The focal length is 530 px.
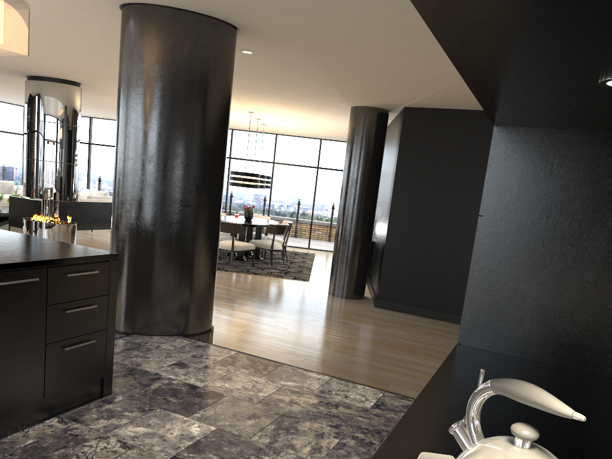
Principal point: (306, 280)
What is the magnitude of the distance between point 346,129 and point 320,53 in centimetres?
571

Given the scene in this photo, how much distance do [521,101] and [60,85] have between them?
8261mm

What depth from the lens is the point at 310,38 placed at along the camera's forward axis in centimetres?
428

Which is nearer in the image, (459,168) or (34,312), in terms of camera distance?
(34,312)

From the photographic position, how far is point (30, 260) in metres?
2.51

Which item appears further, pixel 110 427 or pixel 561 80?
pixel 110 427

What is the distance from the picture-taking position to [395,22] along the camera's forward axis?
3643 mm

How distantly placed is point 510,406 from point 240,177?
832 cm

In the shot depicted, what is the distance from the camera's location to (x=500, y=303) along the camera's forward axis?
194 centimetres

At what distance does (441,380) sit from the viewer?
5.23 ft

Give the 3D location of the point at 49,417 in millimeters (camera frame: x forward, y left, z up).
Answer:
(2763, 1344, -720)

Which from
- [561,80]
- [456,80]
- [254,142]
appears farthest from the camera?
[254,142]

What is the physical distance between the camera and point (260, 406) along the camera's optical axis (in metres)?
3.21

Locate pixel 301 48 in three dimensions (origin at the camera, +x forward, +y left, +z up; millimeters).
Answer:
(4609, 39, 2026)

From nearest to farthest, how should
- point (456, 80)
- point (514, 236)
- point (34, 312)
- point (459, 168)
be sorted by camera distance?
point (514, 236) < point (34, 312) < point (456, 80) < point (459, 168)

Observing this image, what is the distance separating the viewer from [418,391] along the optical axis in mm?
4378

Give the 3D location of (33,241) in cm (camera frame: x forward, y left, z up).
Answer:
(305, 158, 22)

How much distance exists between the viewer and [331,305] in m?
7.22

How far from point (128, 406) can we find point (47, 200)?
21.7ft

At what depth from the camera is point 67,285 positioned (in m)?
2.70

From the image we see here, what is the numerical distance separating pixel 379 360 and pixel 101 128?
12.3 meters

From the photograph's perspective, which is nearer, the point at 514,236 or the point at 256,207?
the point at 514,236

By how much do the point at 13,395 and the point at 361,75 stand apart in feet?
14.3
